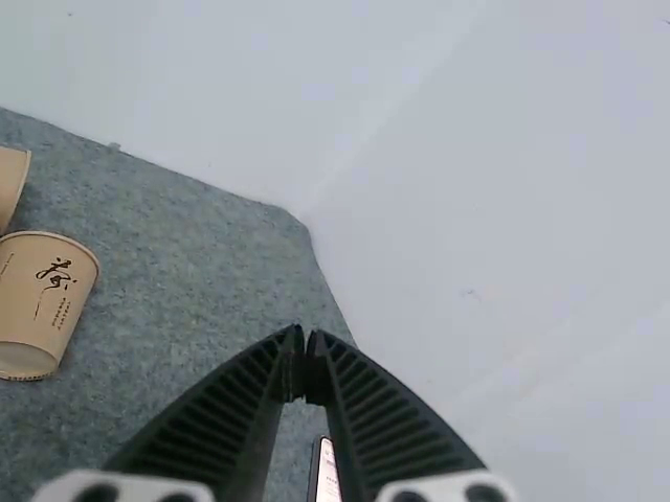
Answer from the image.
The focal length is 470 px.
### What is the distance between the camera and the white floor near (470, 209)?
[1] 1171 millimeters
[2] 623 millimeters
2

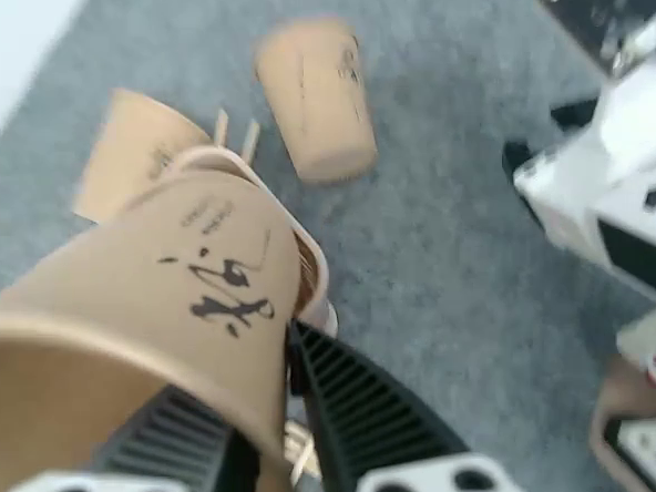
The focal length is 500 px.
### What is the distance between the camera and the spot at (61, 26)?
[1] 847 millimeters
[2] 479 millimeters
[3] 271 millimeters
2

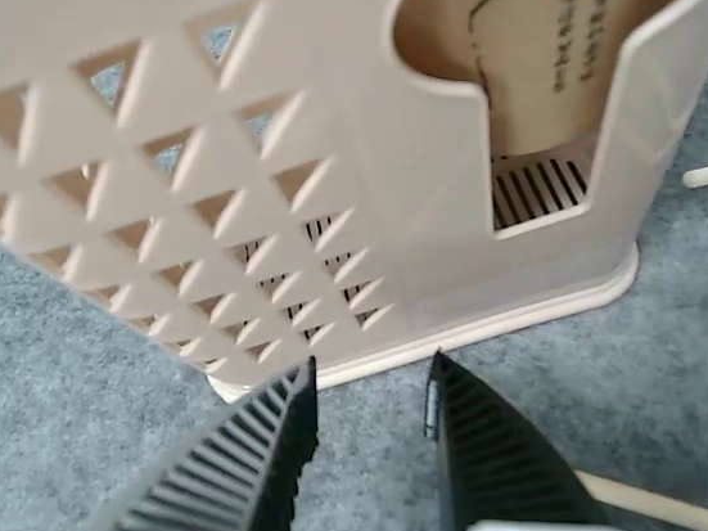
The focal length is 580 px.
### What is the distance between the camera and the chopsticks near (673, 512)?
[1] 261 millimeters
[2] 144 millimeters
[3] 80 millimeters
2

